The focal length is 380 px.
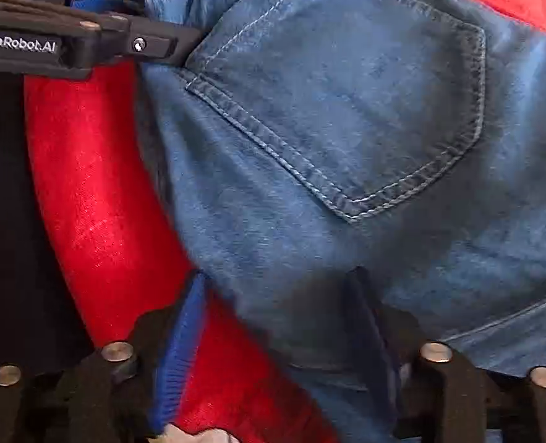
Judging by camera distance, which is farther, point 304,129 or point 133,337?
point 304,129

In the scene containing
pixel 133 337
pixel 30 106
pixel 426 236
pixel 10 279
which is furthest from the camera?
pixel 30 106

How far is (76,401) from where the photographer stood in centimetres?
6.1

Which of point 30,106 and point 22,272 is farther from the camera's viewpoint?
point 30,106

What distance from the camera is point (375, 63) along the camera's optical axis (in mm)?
138

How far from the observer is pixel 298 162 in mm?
128

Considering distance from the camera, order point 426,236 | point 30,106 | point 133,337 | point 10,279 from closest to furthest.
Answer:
point 133,337
point 426,236
point 10,279
point 30,106

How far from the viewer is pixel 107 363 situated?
0.072 metres

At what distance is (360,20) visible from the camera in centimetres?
14.5

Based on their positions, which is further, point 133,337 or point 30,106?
point 30,106

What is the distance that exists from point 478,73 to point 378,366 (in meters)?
0.111

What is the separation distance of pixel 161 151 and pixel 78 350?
3.36 inches

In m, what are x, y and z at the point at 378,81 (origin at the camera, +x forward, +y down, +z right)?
(0.136, -0.054, 0.041)

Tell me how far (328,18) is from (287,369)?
0.449 ft

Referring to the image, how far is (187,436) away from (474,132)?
0.452ft

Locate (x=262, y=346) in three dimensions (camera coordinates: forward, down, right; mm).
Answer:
(112, 38, -3)

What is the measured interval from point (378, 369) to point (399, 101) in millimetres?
98

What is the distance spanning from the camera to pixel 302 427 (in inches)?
4.17

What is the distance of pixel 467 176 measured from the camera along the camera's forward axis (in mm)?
111

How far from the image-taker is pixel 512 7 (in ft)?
0.583

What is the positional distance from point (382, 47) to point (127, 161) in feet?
0.379

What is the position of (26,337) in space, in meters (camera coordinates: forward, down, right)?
(0.125, 0.048, -0.098)

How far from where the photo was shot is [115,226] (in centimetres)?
13.6
